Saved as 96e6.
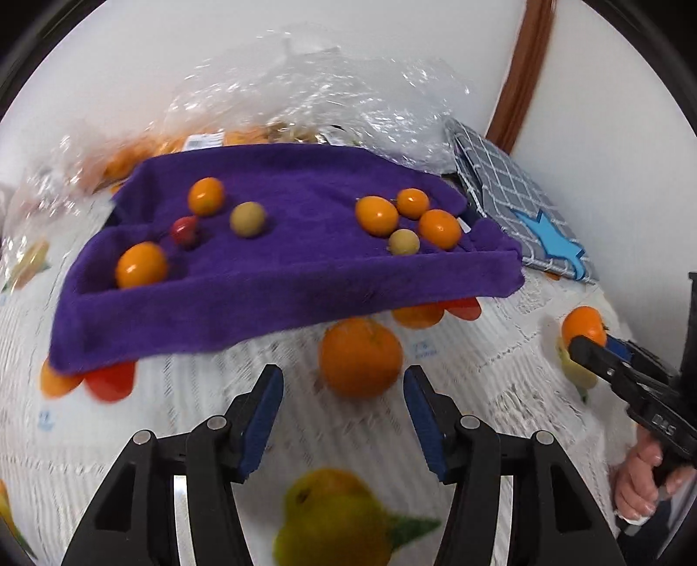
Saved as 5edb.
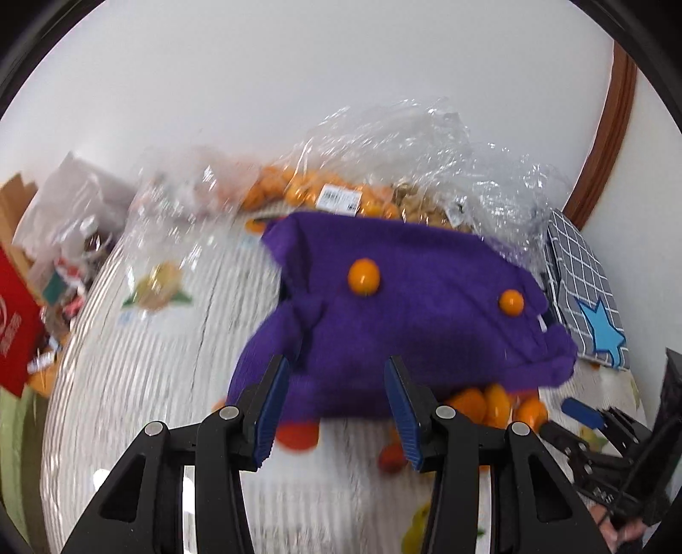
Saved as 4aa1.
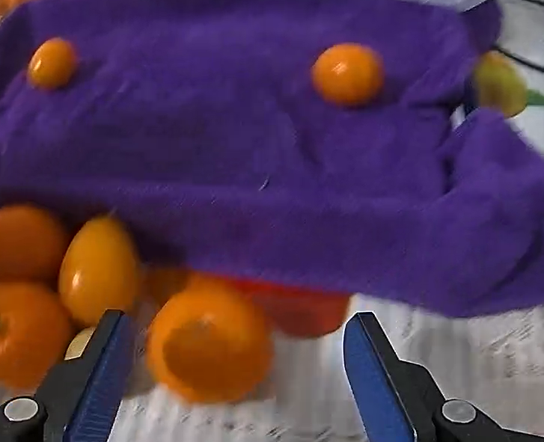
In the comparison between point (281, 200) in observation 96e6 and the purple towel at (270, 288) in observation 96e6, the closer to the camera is the purple towel at (270, 288) in observation 96e6.
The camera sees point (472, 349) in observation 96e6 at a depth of 169 millimeters.
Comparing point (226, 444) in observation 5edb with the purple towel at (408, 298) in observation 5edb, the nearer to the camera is point (226, 444) in observation 5edb.
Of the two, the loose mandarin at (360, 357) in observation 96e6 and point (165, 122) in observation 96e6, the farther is point (165, 122) in observation 96e6.
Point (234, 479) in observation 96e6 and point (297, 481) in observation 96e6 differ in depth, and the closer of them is point (234, 479) in observation 96e6.
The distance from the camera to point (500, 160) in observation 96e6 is 378 millimeters.
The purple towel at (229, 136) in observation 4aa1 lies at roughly 223 millimeters from the camera.
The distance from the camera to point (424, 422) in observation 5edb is 71 millimeters.
